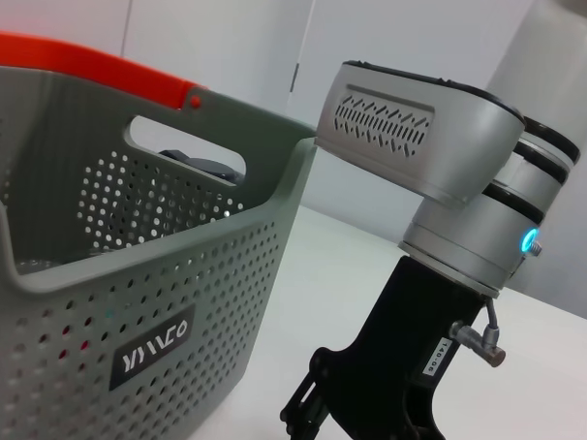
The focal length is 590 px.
Okay, the surface at (138, 75) versus the surface at (153, 379): which one's closer to the camera? Answer: surface at (153, 379)
As seen in the photo, which lies farther from the camera: the surface at (316, 85) or the surface at (217, 172)? Answer: surface at (316, 85)
Say how far the surface at (138, 75) is from the surface at (217, 172). [mm] Roughly is fine. Number only. Answer: 99
the surface at (485, 230) vs the surface at (392, 215), which is further away Answer: surface at (392, 215)
